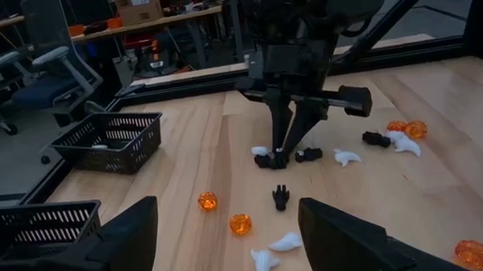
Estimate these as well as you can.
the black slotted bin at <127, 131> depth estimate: 20.3 inches
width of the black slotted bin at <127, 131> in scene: 6.6 inches
